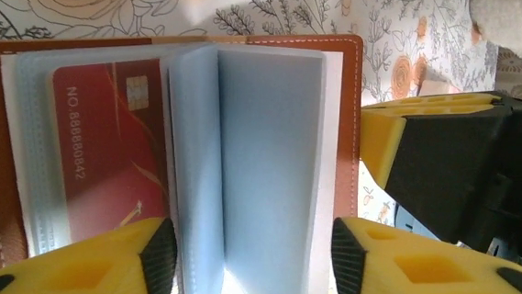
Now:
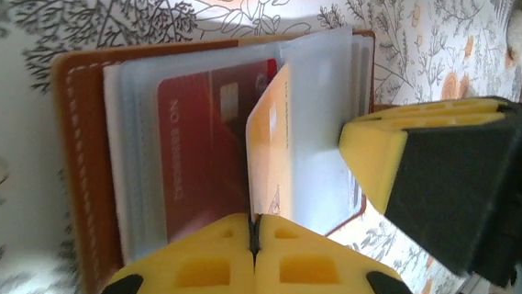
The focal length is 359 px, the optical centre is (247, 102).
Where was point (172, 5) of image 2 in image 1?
[21, 32]
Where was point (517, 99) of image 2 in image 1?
[494, 73]
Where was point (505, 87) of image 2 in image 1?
[475, 63]
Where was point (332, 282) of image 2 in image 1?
on the gripper
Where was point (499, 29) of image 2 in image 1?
[459, 5]
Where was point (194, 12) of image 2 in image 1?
[52, 35]
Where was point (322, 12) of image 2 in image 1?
[219, 15]
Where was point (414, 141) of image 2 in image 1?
moved
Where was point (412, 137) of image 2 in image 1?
moved
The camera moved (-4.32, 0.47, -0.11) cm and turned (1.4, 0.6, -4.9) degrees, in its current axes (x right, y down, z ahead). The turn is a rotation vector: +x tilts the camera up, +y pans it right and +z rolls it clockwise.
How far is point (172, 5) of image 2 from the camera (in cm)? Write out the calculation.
Match in image 1: (21, 32)
Lens distortion: small
With the camera's turn undone = (21, 32) rotated by (-1.4, -0.6, 4.9) degrees = (23, 21)
Parallax in x = 23 − 172 = -149 px
Pixels from centre = 23 − 247 = -224 px
Depth = (focal length × move right − pixels from centre × move ahead) ÷ parallax = (359 × (-4.32) − (-224) × (-0.11)) ÷ (-149) = (-1550.88 − 24.64) ÷ (-149) = -1575.52 ÷ (-149) = 10.6 cm
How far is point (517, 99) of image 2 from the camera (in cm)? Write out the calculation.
Match in image 1: (494, 73)
Lens distortion: small
With the camera's turn undone = (494, 73) rotated by (-1.4, -0.6, 4.9) degrees = (489, 103)
Parallax in x = 489 − 517 = -28 px
Pixels from centre = 489 − 247 = 242 px
Depth = (focal length × move right − pixels from centre × move ahead) ÷ parallax = (359 × (-4.32) − 242 × (-0.11)) ÷ (-28) = (-1550.88 − (-26.62)) ÷ (-28) = -1524.26 ÷ (-28) = 54.4 cm
